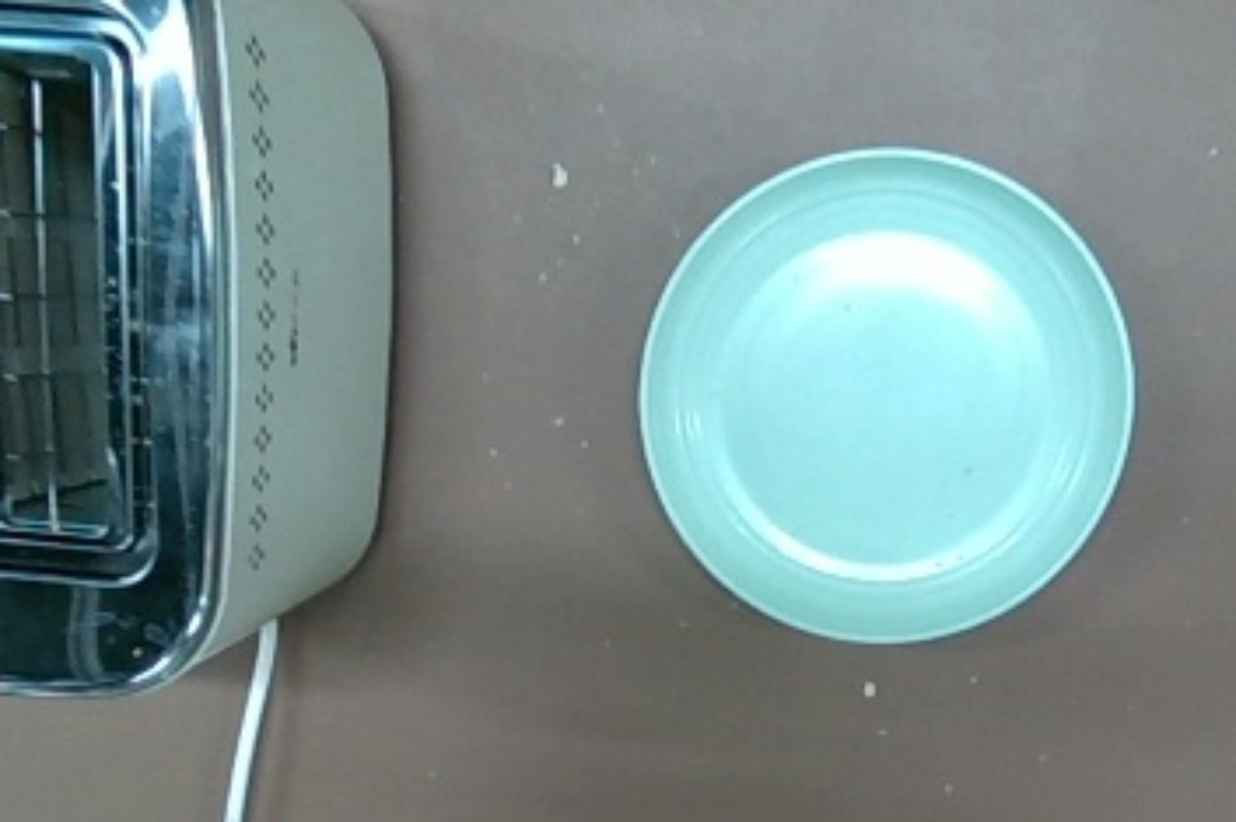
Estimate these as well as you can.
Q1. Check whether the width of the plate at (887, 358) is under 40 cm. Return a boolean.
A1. true

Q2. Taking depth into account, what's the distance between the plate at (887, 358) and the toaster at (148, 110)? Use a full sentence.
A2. The plate at (887, 358) and the toaster at (148, 110) sit about 29.3 cm from each other.

